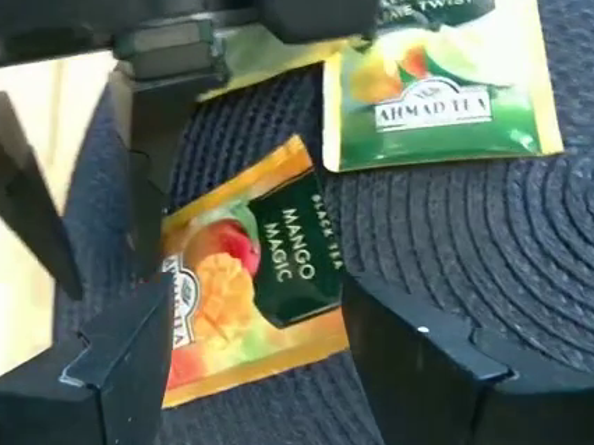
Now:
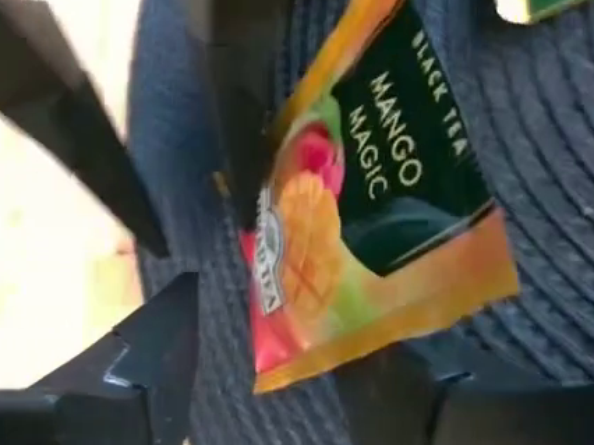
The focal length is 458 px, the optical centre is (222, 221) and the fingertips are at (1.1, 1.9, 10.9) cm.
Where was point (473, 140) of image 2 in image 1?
[344, 260]
